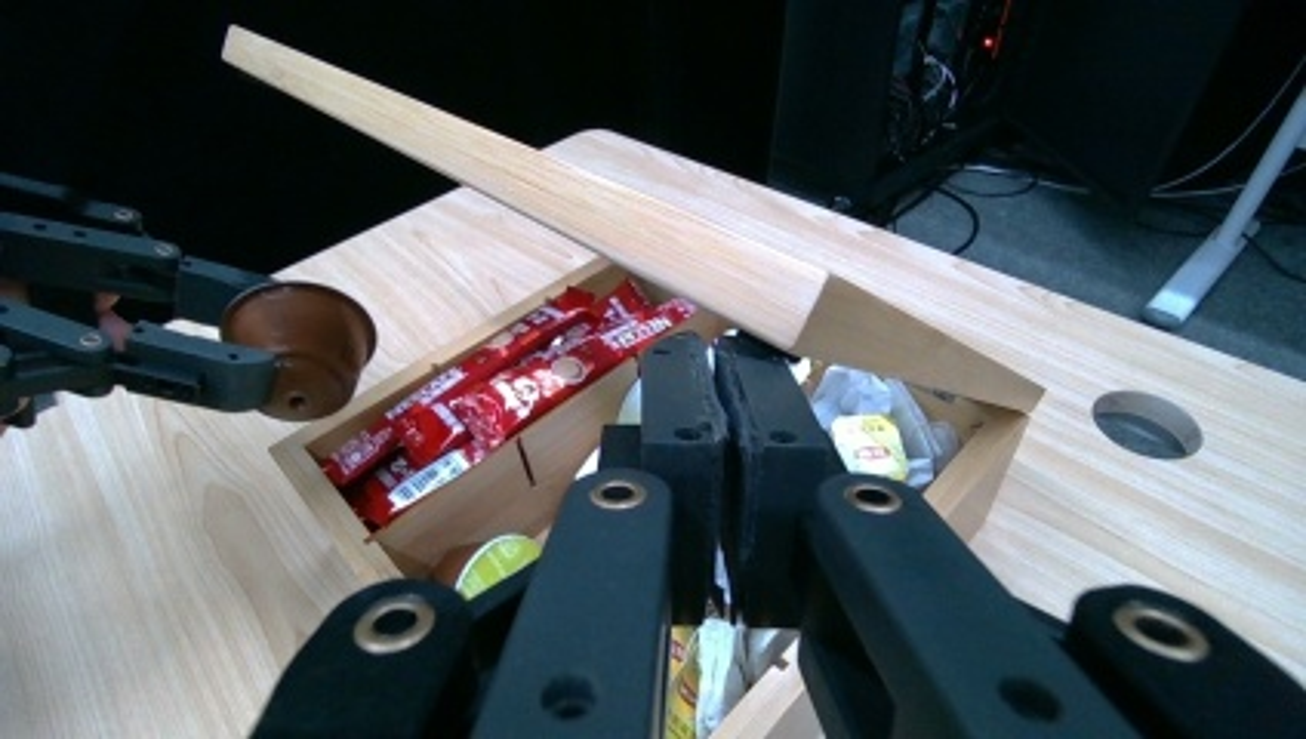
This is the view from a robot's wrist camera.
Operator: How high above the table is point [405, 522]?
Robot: Its height is 7.2 centimetres.
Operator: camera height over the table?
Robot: The camera is at 28.3 centimetres.
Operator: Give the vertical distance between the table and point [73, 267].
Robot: It's 17.4 centimetres up.
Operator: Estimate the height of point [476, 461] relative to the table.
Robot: Its height is 7.5 centimetres.
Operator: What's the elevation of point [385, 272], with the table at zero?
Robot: It's 0.0 centimetres up.
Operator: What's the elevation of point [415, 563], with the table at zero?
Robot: Its height is 5.0 centimetres.
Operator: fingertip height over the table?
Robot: The drop is 20.2 centimetres.
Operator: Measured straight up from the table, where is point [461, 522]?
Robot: Its height is 5.2 centimetres.
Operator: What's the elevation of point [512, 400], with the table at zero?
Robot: It's 8.2 centimetres up.
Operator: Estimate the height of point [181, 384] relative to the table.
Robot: It's 15.3 centimetres up.
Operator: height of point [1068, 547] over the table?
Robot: Its height is 0.0 centimetres.
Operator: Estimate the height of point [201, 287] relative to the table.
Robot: Its height is 15.9 centimetres.
